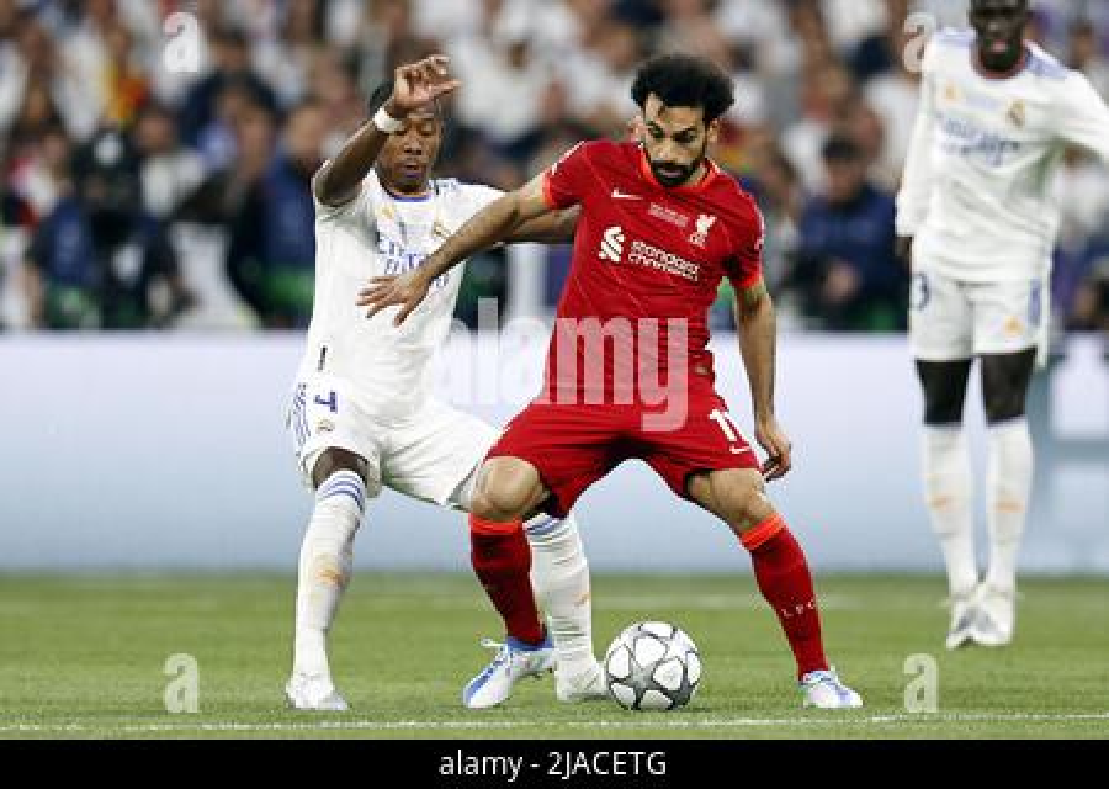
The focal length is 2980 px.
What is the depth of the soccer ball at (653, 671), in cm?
935.2
